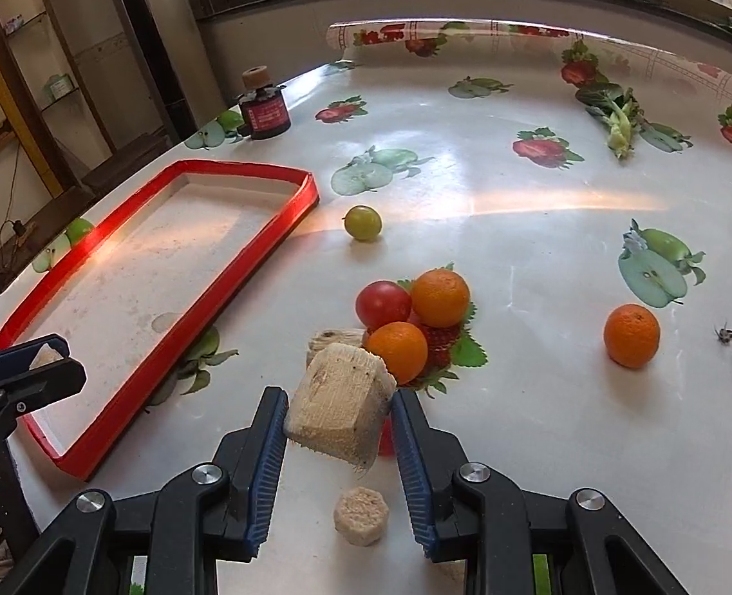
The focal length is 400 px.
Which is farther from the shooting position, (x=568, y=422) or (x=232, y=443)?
(x=568, y=422)

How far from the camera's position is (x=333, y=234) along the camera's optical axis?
1.021ft

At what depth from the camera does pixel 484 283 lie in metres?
0.255

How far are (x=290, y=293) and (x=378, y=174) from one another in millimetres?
158

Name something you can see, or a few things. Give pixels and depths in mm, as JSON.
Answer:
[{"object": "large beige block", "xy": [340, 411], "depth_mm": 106}, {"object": "worktop", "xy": [519, 214], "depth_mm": 295}, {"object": "tray", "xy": [145, 361], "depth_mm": 214}]

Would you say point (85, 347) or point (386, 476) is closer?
point (386, 476)

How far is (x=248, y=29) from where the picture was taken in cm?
159.1

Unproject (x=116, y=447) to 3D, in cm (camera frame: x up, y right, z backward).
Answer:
(-9.8, -16.0, -20.7)

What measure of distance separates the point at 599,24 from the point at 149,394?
1403 millimetres

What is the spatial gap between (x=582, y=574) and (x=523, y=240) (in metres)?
0.253

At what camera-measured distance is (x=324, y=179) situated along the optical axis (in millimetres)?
372

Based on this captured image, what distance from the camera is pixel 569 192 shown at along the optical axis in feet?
1.002

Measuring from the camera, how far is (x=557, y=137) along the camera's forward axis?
1.219ft

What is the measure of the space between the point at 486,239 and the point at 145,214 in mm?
352

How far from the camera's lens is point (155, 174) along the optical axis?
430 millimetres

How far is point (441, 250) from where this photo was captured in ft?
0.919

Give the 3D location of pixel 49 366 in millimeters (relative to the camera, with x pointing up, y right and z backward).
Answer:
(-33, -149, -142)

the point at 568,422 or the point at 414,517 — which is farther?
the point at 568,422
